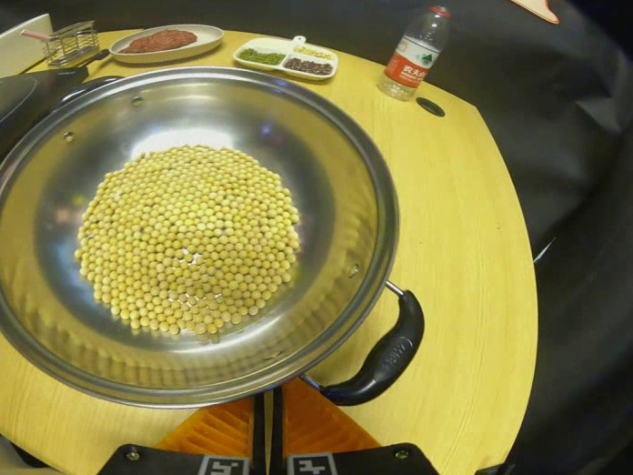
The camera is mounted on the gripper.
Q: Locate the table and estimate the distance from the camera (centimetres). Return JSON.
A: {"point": [463, 223], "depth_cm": 28.6}
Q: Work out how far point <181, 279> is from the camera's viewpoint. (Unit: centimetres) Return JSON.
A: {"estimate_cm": 15.4}
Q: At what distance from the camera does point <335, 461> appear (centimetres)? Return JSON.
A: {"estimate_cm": 5.9}
